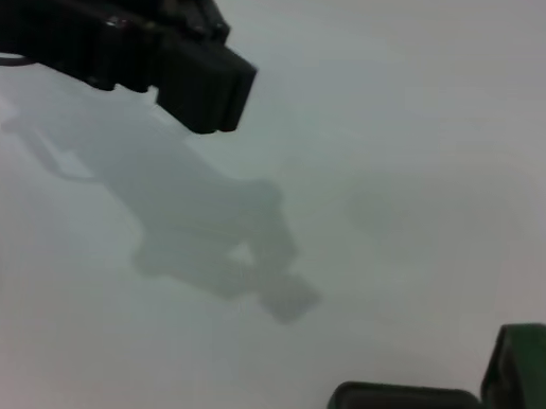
How far back from the lens is the surface at (286, 120), in m?
0.367 m.
So how far away from us is the surface at (209, 371) in this picture, in m?
0.266 m.
Which has the larger distance to the camera, the surface at (521, 39) or the surface at (482, 294)?
The surface at (521, 39).
How big is the depth gap between the surface at (544, 191) and the surface at (384, 353), in m?
0.083 m.
Distance of the surface at (373, 141) from the lens, in m?
0.368 m.
Tell me the distance between the surface at (521, 39) and the surface at (482, 294). Give it in m.
0.223 m.
How far are the surface at (373, 141) and the surface at (544, 191) from each other, in m?
0.100 m.
